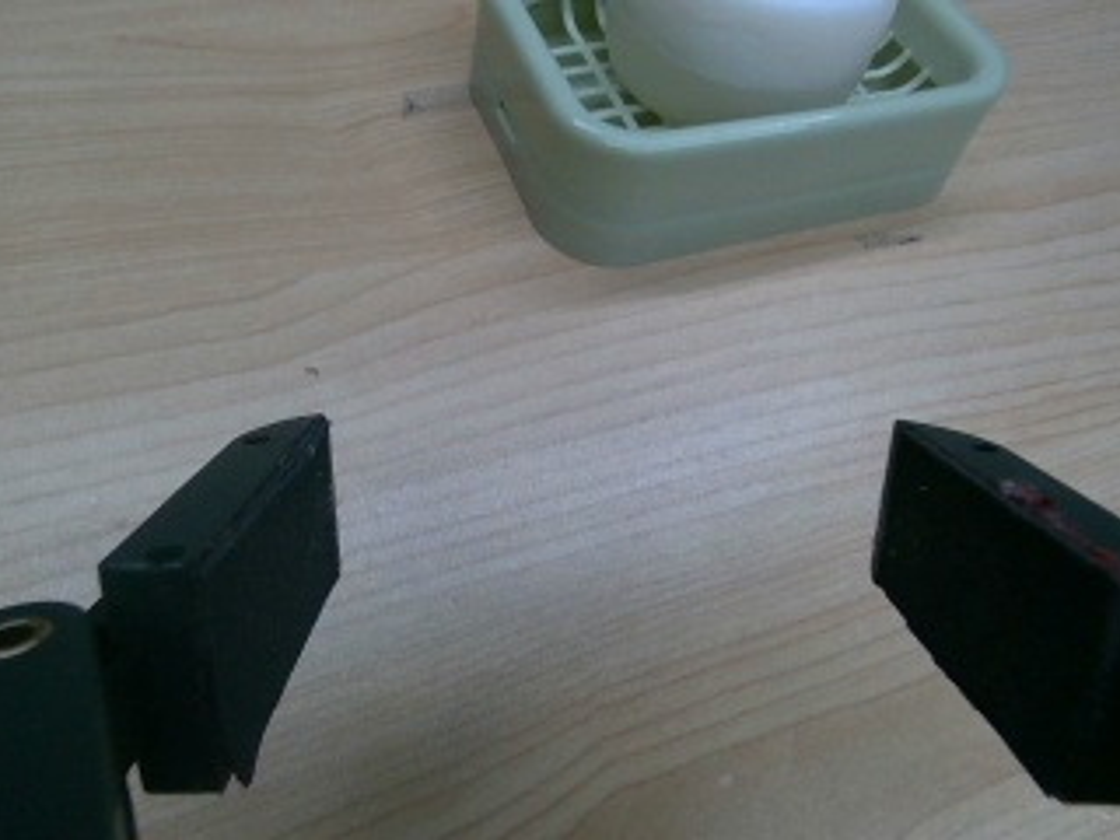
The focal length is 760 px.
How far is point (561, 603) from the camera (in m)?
0.141
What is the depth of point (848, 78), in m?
0.171
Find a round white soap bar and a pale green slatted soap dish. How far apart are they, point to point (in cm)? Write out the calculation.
Round white soap bar: pixel (719, 61), depth ≈ 16.5 cm
Pale green slatted soap dish: pixel (642, 190), depth ≈ 16.6 cm
Offset across the image ≈ 3.3 cm
Depth offset = 16.6 - 16.5 = 0.1 cm
Total distance = sqrt(offset across the image^2 + depth offset^2) = sqrt(3.3^2 + 0.1^2) = 3.3 cm
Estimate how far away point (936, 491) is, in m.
0.086
